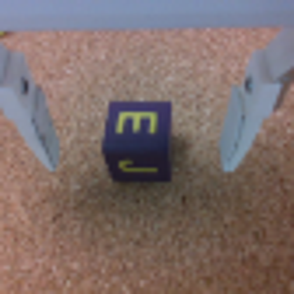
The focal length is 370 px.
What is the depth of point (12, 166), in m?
0.228
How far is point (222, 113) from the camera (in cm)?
23.9
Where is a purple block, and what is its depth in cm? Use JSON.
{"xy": [138, 145], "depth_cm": 18.3}
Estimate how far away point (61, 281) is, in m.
0.188
